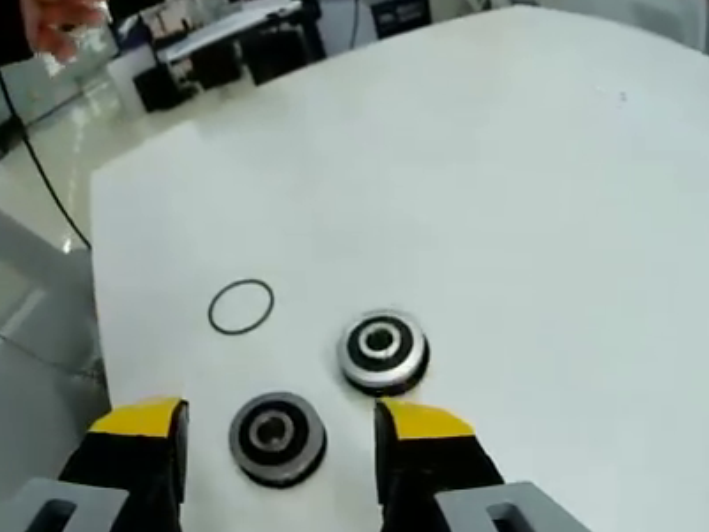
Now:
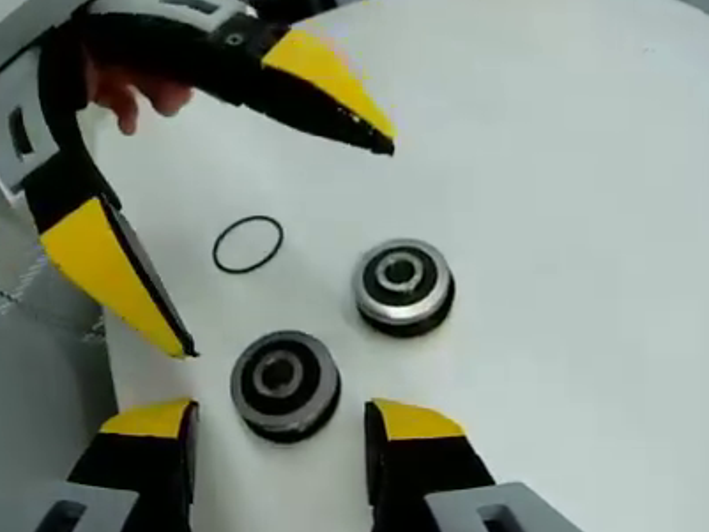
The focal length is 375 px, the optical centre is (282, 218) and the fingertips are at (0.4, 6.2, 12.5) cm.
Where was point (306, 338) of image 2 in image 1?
[296, 399]
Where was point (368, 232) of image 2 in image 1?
[352, 298]
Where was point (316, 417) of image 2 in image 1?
[305, 467]
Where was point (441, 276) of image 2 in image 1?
[417, 343]
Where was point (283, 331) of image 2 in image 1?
[275, 392]
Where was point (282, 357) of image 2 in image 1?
[274, 416]
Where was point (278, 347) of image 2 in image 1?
[271, 407]
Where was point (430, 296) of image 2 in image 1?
[407, 361]
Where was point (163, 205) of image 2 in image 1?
[160, 261]
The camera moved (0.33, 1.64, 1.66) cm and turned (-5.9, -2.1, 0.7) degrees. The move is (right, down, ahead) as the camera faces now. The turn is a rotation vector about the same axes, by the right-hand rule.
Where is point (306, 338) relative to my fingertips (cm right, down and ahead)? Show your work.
Same point in image 1: (296, 399)
Lens distortion: too large to triangulate
Depth ≈ 13.9 cm
Right of the camera ≈ 0.9 cm
Down from the camera ≈ 4.6 cm
Offset = (right, down, depth) - fingertips = (0.9, 4.6, 13.9) - (0.4, 6.2, 12.5) = (0.5, -1.6, 1.4) cm
Would closing now pinch that exact spot? maybe
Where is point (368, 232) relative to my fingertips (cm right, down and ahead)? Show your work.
Same point in image 1: (352, 298)
Lens distortion: too large to triangulate
Depth ≈ 19.4 cm
Right of the camera = (x - centre x) * depth / focal length = (368 - 282) * 19.4 / 375 = 4.4 cm
Down from the camera = (y - centre y) * depth / focal length = (232 - 218) * 19.4 / 375 = 0.7 cm
Offset = (right, down, depth) - fingertips = (4.4, 0.7, 19.4) - (0.4, 6.2, 12.5) = (4.0, -5.5, 6.9) cm
Would closing now pinch that exact spot? no
